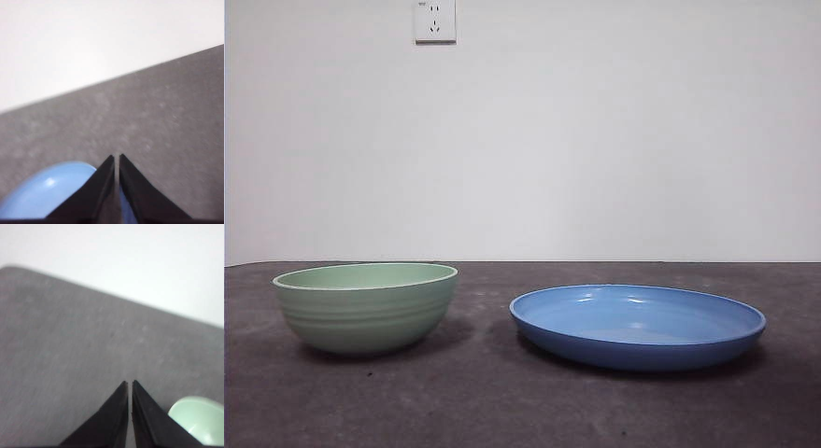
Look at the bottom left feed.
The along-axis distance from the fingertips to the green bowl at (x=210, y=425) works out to 0.153m.
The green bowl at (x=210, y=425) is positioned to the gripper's right.
